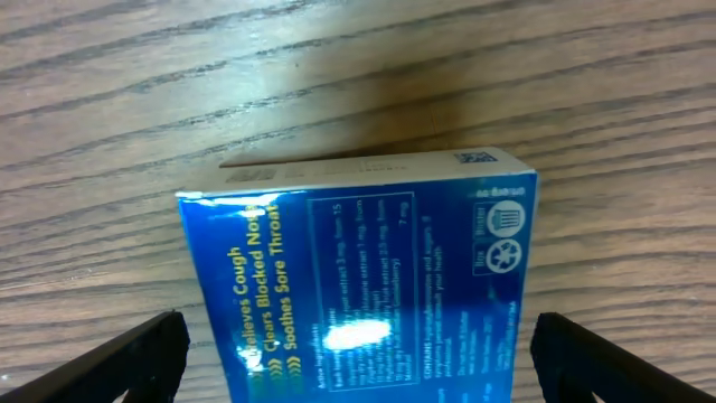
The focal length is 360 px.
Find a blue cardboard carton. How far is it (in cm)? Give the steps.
Position in the image: (359, 252)
Opposite edges: (198, 275), (525, 275)
Size in the image = 525 - 198 = 327 px
Actual size: about 7.9 cm
Distance = focal length * actual size / size in the image = 360 * 7.9 / 327 = 8.7 cm
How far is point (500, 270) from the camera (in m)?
0.088
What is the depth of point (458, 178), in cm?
8.1
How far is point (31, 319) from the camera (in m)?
0.124
